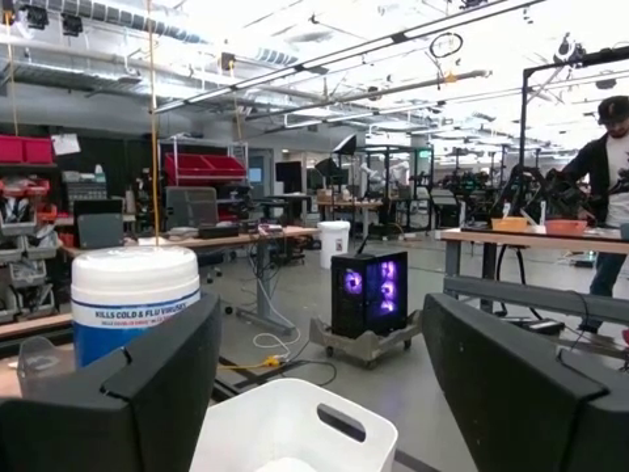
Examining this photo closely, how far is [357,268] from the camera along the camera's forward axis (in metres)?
2.248

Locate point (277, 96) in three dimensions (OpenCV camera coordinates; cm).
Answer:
(-48.4, -176.2, 533.6)

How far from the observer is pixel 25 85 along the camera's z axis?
172.57 inches

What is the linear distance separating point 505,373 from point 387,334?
7.585 feet

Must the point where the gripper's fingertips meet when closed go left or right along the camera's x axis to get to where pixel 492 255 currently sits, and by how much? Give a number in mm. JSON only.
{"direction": "right", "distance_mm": 936}

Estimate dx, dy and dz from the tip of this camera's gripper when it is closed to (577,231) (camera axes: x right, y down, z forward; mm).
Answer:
(959, -35, 1524)

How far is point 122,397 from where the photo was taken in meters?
0.055

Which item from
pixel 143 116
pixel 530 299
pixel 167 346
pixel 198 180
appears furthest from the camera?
pixel 143 116

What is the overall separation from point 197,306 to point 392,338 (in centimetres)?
225.0

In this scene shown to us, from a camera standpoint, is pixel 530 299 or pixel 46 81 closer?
pixel 530 299

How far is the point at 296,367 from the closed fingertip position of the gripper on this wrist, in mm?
2292

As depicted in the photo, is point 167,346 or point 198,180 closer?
point 167,346

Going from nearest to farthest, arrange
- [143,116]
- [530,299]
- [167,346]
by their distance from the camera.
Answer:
1. [167,346]
2. [530,299]
3. [143,116]

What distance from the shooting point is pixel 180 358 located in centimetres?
7.3

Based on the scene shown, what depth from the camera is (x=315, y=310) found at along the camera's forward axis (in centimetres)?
326.3

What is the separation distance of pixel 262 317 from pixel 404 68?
3.767 m

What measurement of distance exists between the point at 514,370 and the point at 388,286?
2.285 meters

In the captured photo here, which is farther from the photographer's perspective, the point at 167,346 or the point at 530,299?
the point at 530,299

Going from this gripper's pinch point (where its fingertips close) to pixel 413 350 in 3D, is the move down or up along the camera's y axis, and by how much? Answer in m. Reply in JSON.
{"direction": "down", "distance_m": 0.649}

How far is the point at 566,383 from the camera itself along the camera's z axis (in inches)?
2.52

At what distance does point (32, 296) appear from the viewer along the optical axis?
2156 mm

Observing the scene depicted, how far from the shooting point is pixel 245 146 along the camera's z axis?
16.891ft

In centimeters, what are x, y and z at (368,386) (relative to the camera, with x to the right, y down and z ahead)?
(26.2, 73.8, 210.7)

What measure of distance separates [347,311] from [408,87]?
3.746 metres

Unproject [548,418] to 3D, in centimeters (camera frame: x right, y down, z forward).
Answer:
(3.5, 2.7, 6.6)

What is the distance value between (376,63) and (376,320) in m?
3.935

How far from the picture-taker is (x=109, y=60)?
424.6cm
